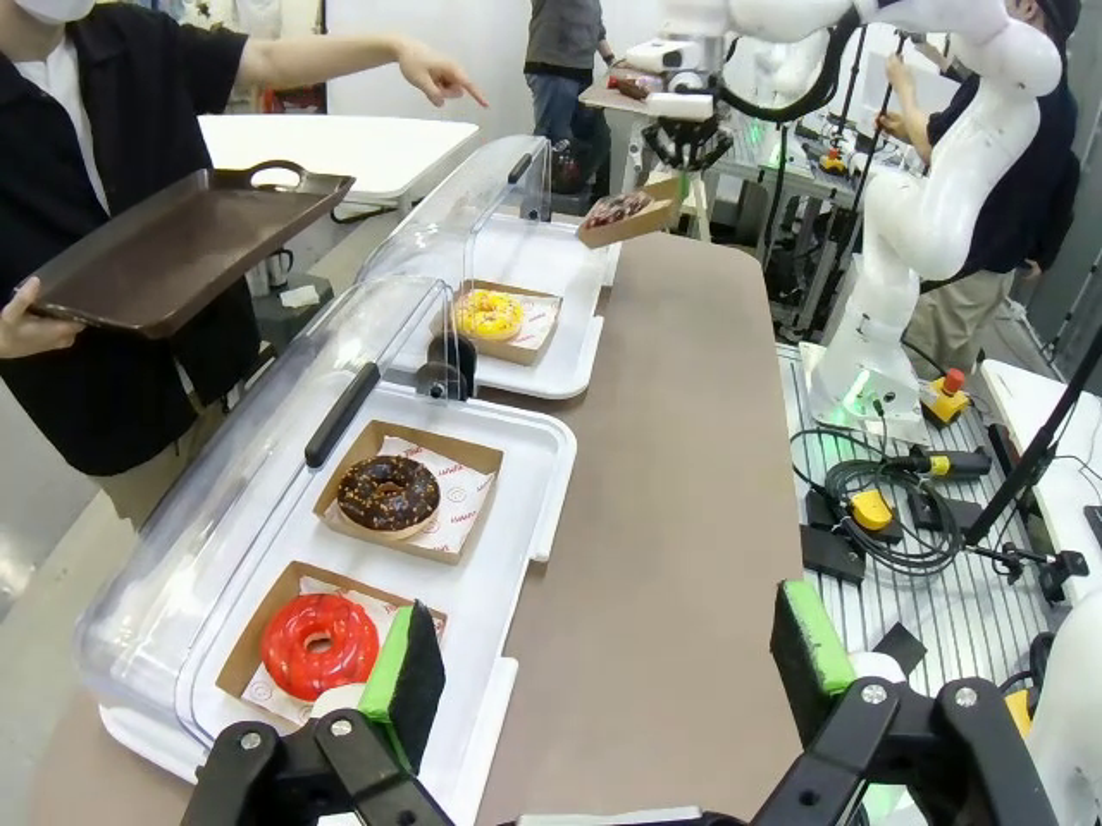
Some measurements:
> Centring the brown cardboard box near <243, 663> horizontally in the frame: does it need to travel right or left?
Right
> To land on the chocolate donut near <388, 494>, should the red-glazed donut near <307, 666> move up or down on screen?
Up
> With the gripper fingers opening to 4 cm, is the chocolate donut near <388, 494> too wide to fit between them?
Yep
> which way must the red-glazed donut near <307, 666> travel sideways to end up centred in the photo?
Right
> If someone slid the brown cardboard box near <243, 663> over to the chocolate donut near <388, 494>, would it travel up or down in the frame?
Up
